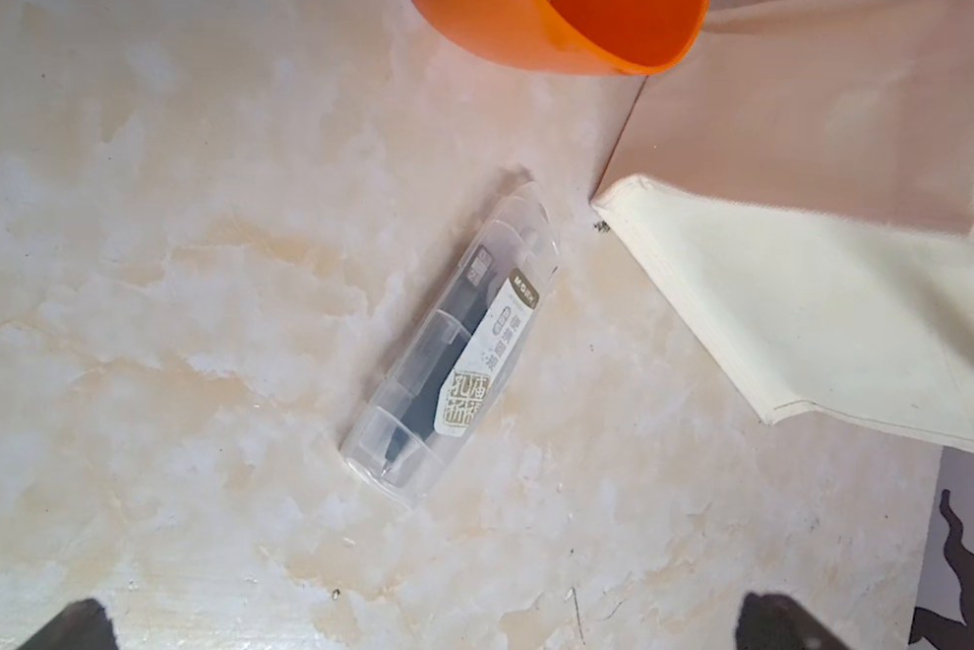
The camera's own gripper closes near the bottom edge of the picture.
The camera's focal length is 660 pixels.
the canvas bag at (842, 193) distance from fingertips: 23.5 centimetres
